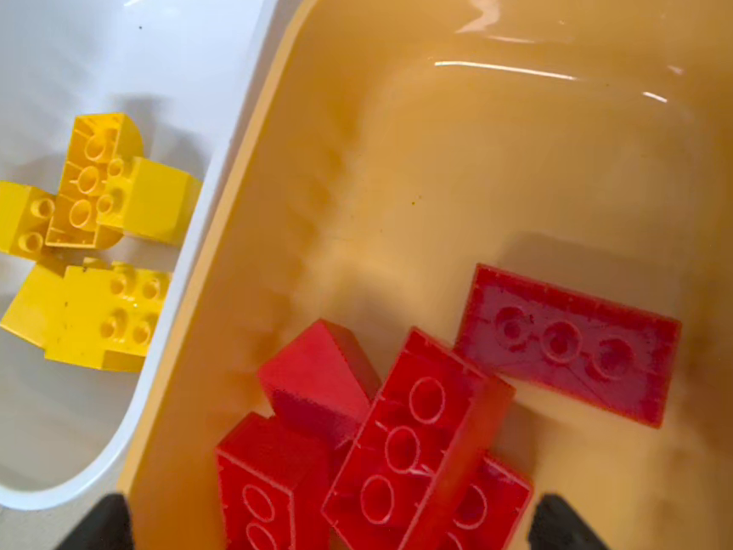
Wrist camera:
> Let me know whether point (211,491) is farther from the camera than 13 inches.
no
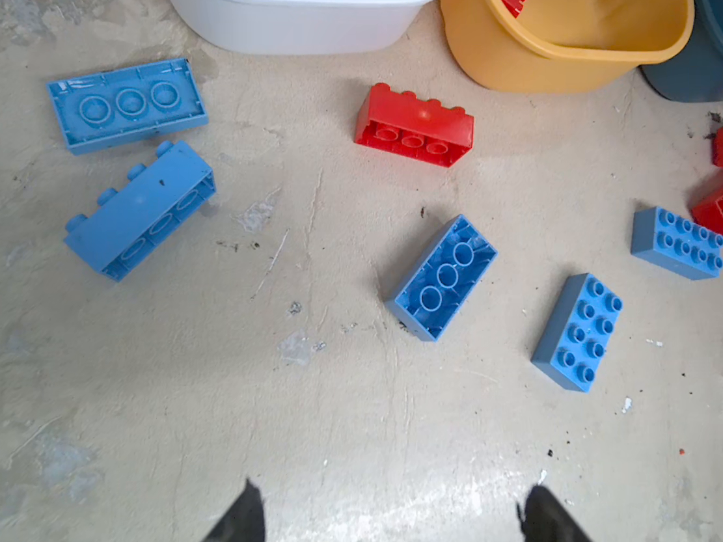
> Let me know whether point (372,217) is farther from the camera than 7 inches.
yes
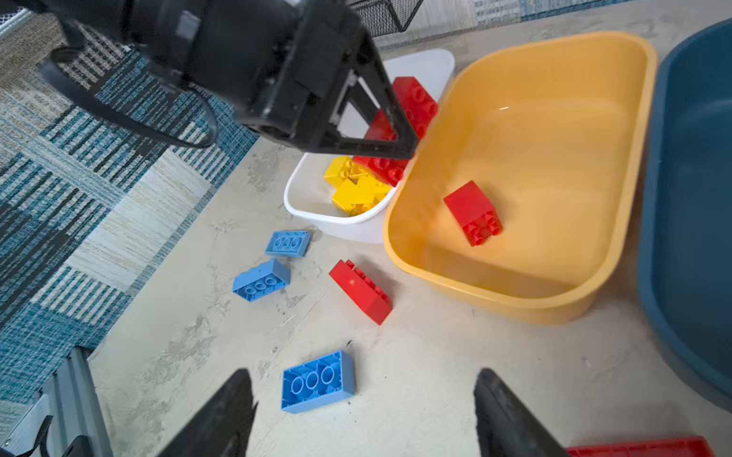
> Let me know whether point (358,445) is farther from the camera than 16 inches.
no
